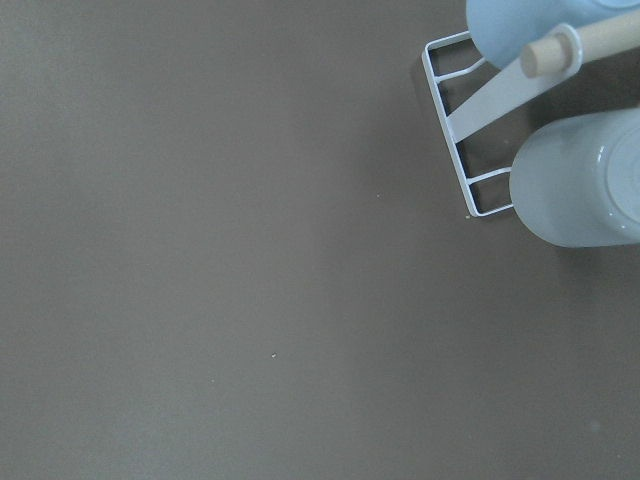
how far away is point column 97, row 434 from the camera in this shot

approx. 36.1 cm

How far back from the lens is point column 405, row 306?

approx. 35.5 cm

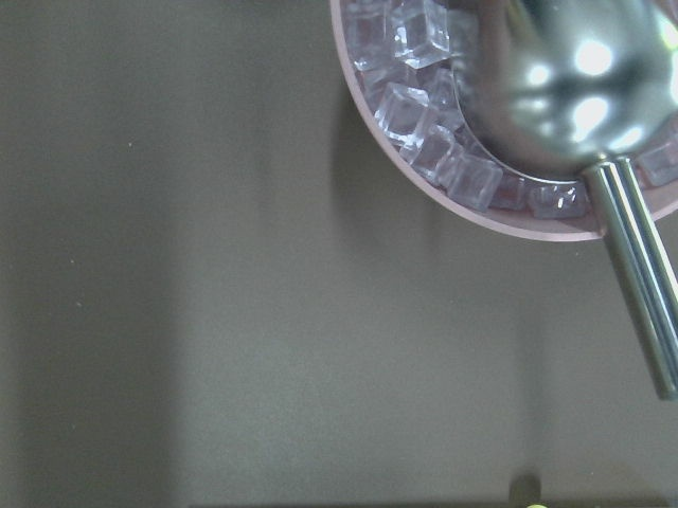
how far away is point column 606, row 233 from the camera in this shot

approx. 20.0 cm

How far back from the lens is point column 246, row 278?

approx. 29.2 cm

